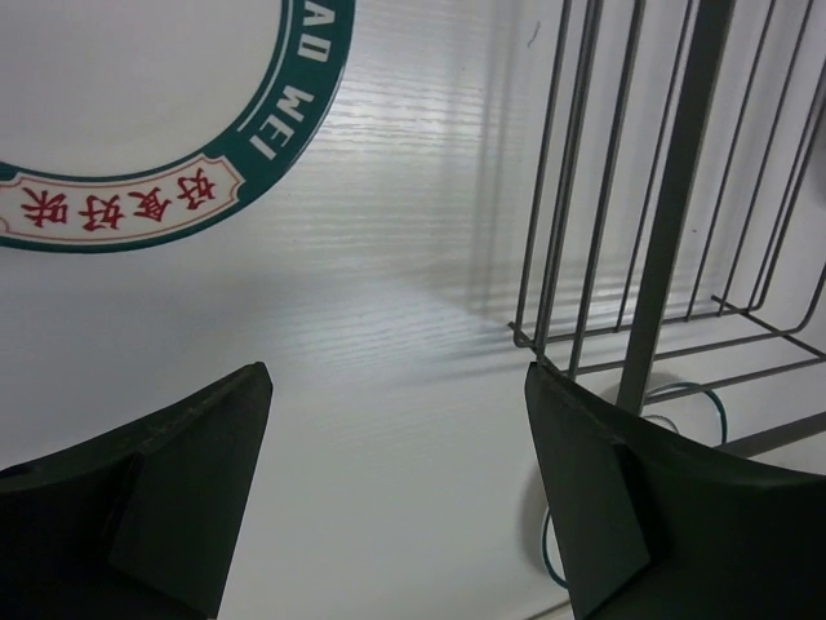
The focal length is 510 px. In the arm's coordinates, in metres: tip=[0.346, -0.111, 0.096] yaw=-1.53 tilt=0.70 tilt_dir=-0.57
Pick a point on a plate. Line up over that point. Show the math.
Plate: pixel (152, 115)
Spot straight below the gripper: (315, 297)
Error right in the image: about -0.054 m
Error up in the image: about 0.074 m
Image right, in the arm's axes = (cos(yaw), sin(yaw)) = (cos(-1.53), sin(-1.53)) = (0.041, -0.999)
Image up, in the arm's axes = (-sin(yaw), cos(yaw)) = (0.999, 0.041)
Move = error right * image right + error up * image up = -0.054 * (0.041, -0.999) + 0.074 * (0.999, 0.041) = (0.072, 0.057) m
Goal = tip + move = (0.346, -0.111) + (0.072, 0.057) = (0.418, -0.054) m
Length of the move = sqrt(0.072^2 + 0.057^2) = 0.092 m
Lined up before moving (within 0.02 m)? 0.092 >= 0.02, so no
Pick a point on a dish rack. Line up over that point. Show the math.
Dish rack: pixel (736, 255)
Spot straight below the gripper: (315, 297)
Error right in the image: about 0.285 m
Error up in the image: about -0.007 m, ignoring height (the point only appears above the landing spot because of the viewpoint)
Image right, in the arm's axes = (cos(yaw), sin(yaw)) = (cos(-1.53), sin(-1.53)) = (0.041, -0.999)
Image up, in the arm's axes = (-sin(yaw), cos(yaw)) = (0.999, 0.041)
Move = error right * image right + error up * image up = 0.285 * (0.041, -0.999) + (-0.007) * (0.999, 0.041) = (0.005, -0.285) m
Goal = tip + move = (0.346, -0.111) + (0.005, -0.285) = (0.351, -0.396) m
Length of the move = sqrt(0.005^2 + (-0.285)^2) = 0.285 m
Lined up before moving (within 0.02 m)? 0.285 >= 0.02, so no
